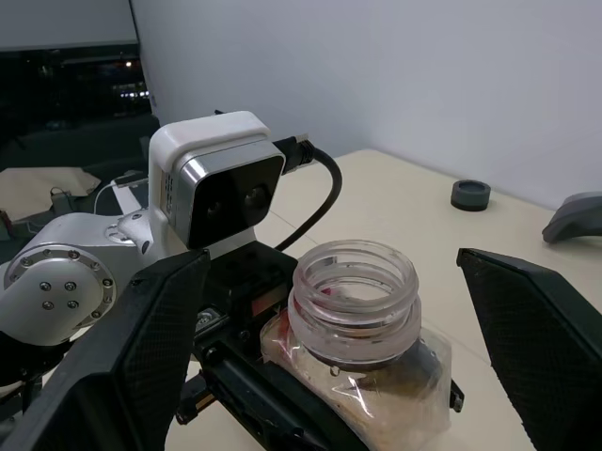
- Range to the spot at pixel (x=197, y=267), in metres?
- 0.092 m
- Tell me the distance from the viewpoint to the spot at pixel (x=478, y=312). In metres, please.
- 0.096 m
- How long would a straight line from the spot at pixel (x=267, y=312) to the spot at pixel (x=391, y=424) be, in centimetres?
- 7.0 cm
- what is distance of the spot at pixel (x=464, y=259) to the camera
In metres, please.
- 0.102 m
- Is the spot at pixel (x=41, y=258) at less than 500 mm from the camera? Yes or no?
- yes
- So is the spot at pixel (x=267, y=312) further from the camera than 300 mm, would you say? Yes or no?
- no
